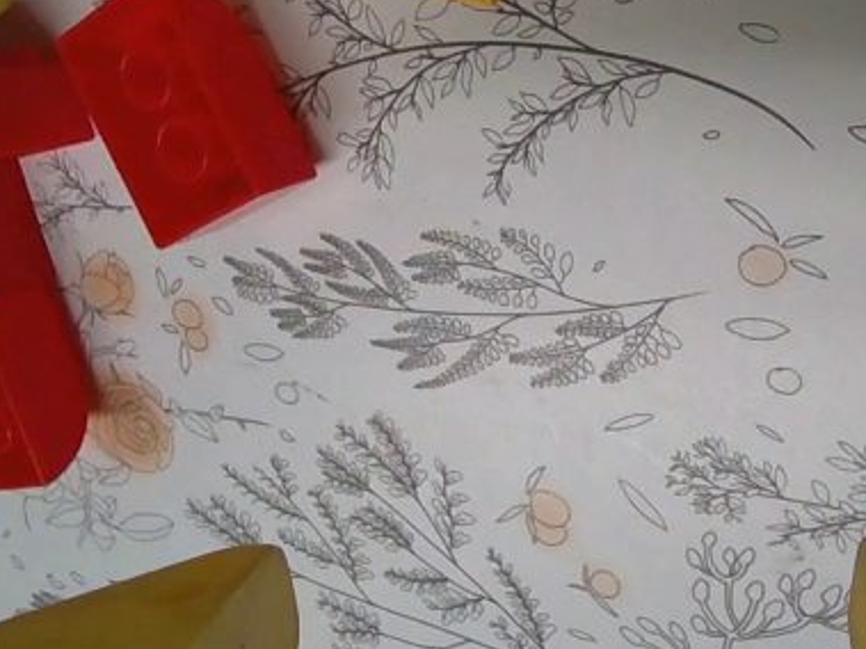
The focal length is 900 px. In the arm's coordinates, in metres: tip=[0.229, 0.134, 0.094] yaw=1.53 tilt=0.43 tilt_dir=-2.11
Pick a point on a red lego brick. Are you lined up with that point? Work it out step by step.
Red lego brick: pixel (177, 81)
Spot straight below the gripper: (733, 331)
Gap right in the image ≈ -0.105 m
Gap up in the image ≈ 0.047 m
Image right, in the arm's axes = (cos(yaw), sin(yaw)) = (cos(1.53), sin(1.53)) = (0.041, 0.999)
Image up, in the arm's axes = (-sin(yaw), cos(yaw)) = (-0.999, 0.041)
Move = gap right × image right + gap up × image up = -0.105 × (0.041, 0.999) + 0.047 × (-0.999, 0.041) = (-0.051, -0.103) m
New position = tip + move = (0.229, 0.134) + (-0.051, -0.103) = (0.178, 0.031) m
Distance to move = √((-0.051)² + (-0.103)²) = 0.115 m
Lined up (within 0.02 m)? 0.115 ≥ 0.02, so no
